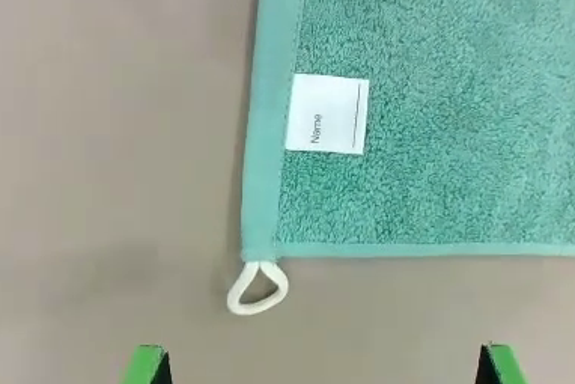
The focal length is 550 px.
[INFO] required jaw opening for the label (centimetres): 3
